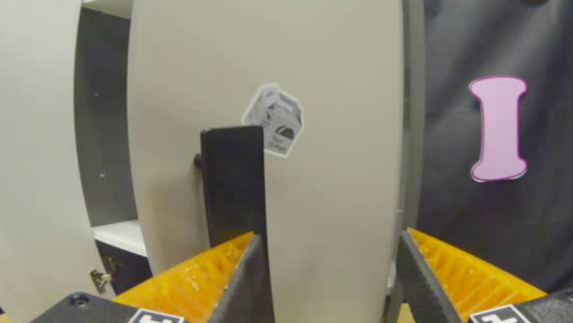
[request] Which is the more faraway one, the spot at pixel (121,226) or the spot at pixel (547,245)?
[reply] The spot at pixel (547,245) is the farther one.
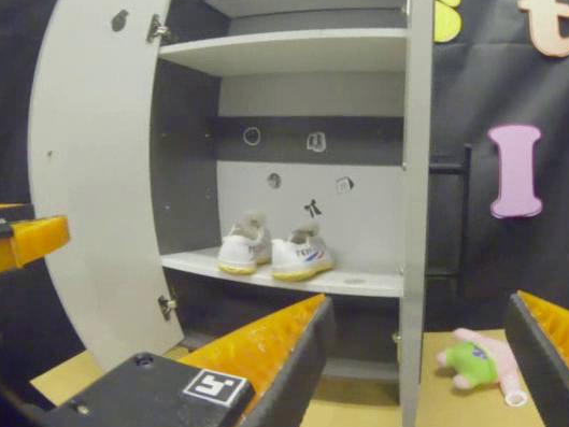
[request] Which is the more faraway one, the spot at pixel (475,109) or the shoes @ (245,245)?
[reply] The spot at pixel (475,109) is the farther one.
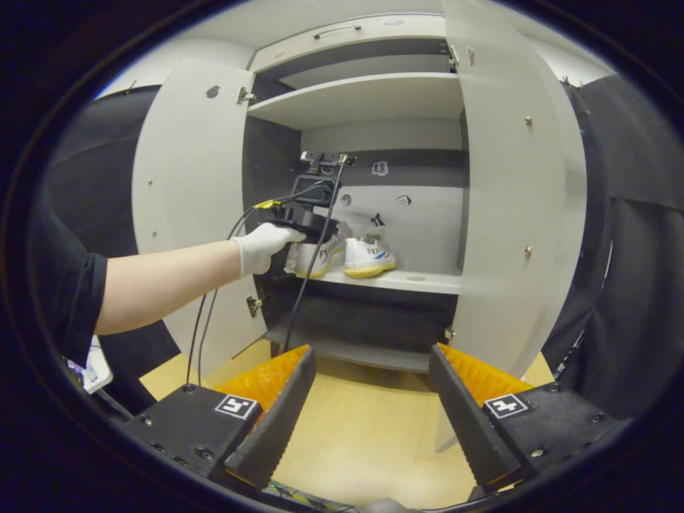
[request] Which is the more faraway one, the shoe cabinet @ (353,99) or the spot at pixel (423,200)?
[reply] The spot at pixel (423,200) is the farther one.
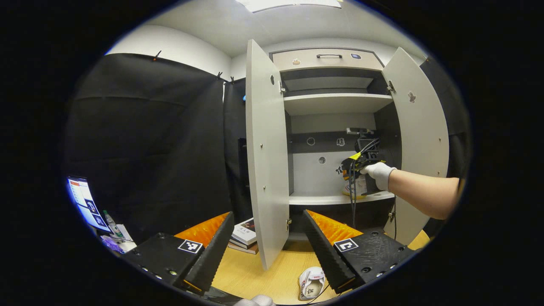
[request] Which is the more faraway one, the shoe cabinet @ (335,103) or the spot at pixel (238,112)?
[reply] The spot at pixel (238,112) is the farther one.
